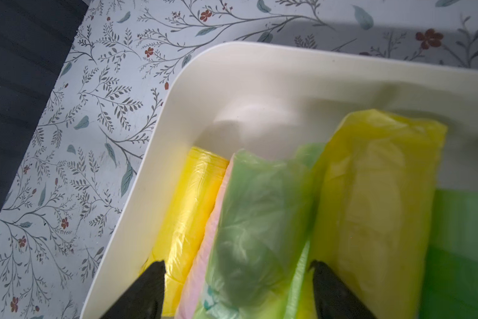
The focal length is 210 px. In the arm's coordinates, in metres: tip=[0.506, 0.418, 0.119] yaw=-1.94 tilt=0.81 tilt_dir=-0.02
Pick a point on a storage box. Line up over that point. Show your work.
Storage box: pixel (243, 68)
Going straight down, the gripper lands at: (244, 272)
Offset right in the image ≈ -0.012 m
Offset up in the image ≈ 0.127 m
Image right, in the arm's axes = (cos(yaw), sin(yaw)) = (cos(-1.94), sin(-1.94)) = (-0.361, -0.933)
Image up, in the arm's axes = (-sin(yaw), cos(yaw)) = (0.933, -0.361)
Move = offset right * image right + offset up * image up = -0.012 * (-0.361, -0.933) + 0.127 * (0.933, -0.361) = (0.123, -0.035) m
Goal = tip + move = (0.506, 0.418) + (0.123, -0.035) = (0.629, 0.383) m
Distance to move = sqrt(0.123^2 + (-0.035)^2) = 0.128 m
Lined up before moving (within 0.02 m)? 0.128 >= 0.02, so no
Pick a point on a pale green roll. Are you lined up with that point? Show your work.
Pale green roll: pixel (255, 229)
Going straight down, the gripper lands at: (244, 272)
Offset right in the image ≈ 0.006 m
Offset up in the image ≈ 0.017 m
Image right, in the arm's axes = (cos(yaw), sin(yaw)) = (cos(-1.94), sin(-1.94)) = (-0.361, -0.933)
Image up, in the arm's axes = (-sin(yaw), cos(yaw)) = (0.933, -0.361)
Move = offset right * image right + offset up * image up = 0.006 * (-0.361, -0.933) + 0.017 * (0.933, -0.361) = (0.014, -0.012) m
Goal = tip + move = (0.506, 0.418) + (0.014, -0.012) = (0.520, 0.406) m
Distance to move = sqrt(0.014^2 + (-0.012)^2) = 0.018 m
Lined up (within 0.02 m)? 0.018 < 0.02, so yes
